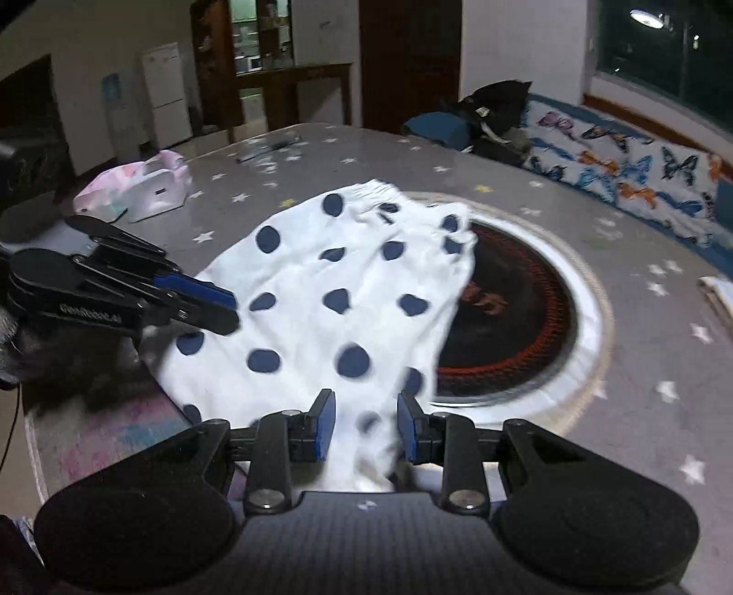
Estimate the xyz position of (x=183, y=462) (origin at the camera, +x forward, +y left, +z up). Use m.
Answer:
(0.067, 0.043, -0.035)

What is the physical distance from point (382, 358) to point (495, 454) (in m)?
0.107

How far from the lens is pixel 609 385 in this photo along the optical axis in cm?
19.6

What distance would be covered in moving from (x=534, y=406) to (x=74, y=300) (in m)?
0.266

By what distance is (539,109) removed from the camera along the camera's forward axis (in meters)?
1.423

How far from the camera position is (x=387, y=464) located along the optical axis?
0.458 feet

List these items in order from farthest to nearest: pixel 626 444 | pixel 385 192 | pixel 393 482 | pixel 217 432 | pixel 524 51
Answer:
pixel 524 51 > pixel 385 192 > pixel 626 444 > pixel 393 482 > pixel 217 432

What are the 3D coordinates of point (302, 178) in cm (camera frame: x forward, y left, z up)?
(45.0, 9.0, 19.8)

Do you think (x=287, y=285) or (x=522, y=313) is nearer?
(x=287, y=285)

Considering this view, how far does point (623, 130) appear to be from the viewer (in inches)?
46.19

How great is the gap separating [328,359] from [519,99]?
6.468 ft

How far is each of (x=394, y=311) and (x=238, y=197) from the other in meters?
0.313

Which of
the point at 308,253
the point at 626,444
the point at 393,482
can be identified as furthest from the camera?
the point at 308,253

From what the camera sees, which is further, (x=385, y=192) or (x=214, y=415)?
(x=385, y=192)

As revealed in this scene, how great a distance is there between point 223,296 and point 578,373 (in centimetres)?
24.9

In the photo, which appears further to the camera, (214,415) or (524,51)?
(524,51)

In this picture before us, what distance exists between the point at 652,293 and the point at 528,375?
213 mm

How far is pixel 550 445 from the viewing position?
0.076 metres

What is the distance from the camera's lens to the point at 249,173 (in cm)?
47.8

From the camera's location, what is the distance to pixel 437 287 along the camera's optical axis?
0.240 meters

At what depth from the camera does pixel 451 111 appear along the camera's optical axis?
139.9 centimetres

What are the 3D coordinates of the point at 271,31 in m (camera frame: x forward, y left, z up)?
(2.461, 0.961, 2.922)

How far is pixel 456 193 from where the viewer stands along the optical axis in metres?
0.411
